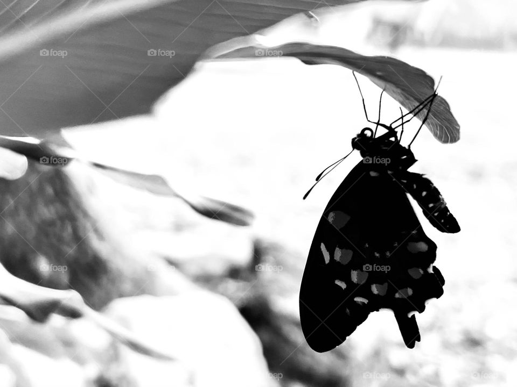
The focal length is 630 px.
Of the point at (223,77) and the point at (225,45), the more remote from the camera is the point at (223,77).
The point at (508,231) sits 19cm from the camera.
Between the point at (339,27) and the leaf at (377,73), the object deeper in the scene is the point at (339,27).
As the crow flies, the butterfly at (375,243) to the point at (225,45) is 6cm.
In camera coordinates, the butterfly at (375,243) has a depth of 17cm.
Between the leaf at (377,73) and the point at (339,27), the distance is 5cm.
